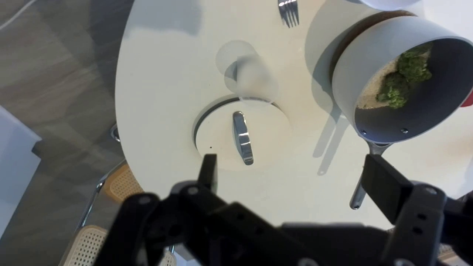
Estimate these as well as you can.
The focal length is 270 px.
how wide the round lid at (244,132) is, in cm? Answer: ~20.7 cm
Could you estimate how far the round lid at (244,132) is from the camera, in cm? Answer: ~53.8 cm
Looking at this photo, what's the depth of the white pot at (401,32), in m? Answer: ~0.384 m
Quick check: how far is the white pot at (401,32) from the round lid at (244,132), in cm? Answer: ~30.3 cm
